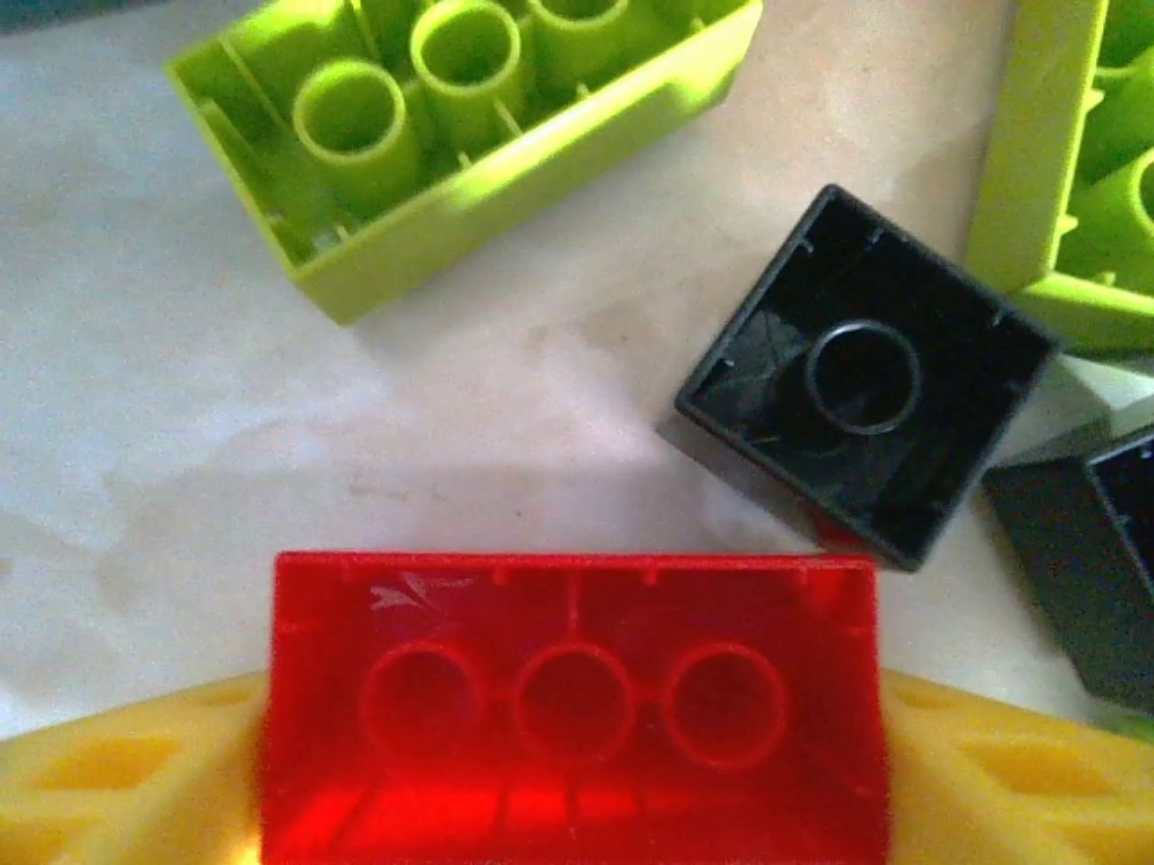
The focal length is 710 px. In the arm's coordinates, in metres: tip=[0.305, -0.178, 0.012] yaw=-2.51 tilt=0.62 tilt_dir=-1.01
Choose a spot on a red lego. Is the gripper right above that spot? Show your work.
Red lego: pixel (574, 721)
Where the gripper would land: (571, 697)
Error right in the picture ≈ 0.000 m
Error up in the picture ≈ 0.001 m
Picture right, in the arm's axes = (cos(yaw), sin(yaw)) = (cos(-2.51), sin(-2.51)) = (-0.807, -0.590)
Picture up, in the arm's axes = (-sin(yaw), cos(yaw)) = (0.590, -0.807)
Move = error right × picture right + error up × picture up = 0.000 × (-0.807, -0.590) + 0.001 × (0.590, -0.807) = (0.001, -0.001) m
Goal = tip + move = (0.305, -0.178) + (0.001, -0.001) = (0.306, -0.179) m
Distance to move = √(0.001² + (-0.001)²) = 0.001 m
Lined up (within 0.02 m)? 0.001 < 0.02, so yes
